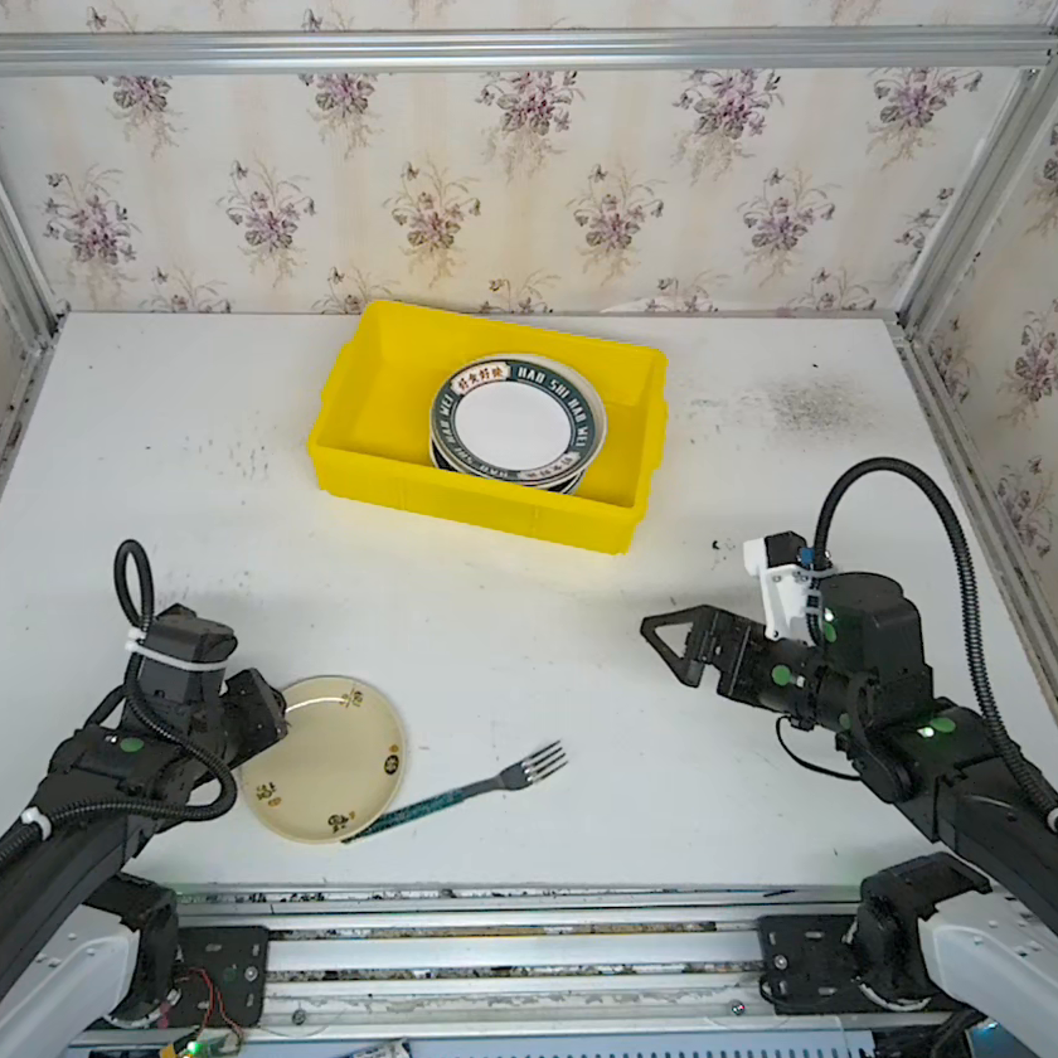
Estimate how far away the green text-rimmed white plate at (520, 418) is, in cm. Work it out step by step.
Real span ≈ 19.6 cm
Opposite edges: (435, 401), (606, 435)
Span in the image = √((606 − 435)² + (435 − 401)²) = 174 px
Focal length ≈ 920 px
Depth = focal length × real span / span in the image = 920 × 19.6 / 174 = 103.6 cm
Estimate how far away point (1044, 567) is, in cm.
104.5
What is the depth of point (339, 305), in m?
1.262
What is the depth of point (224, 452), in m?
1.089
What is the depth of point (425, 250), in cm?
121.6
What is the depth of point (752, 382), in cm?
118.3
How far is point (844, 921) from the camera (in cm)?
76.5
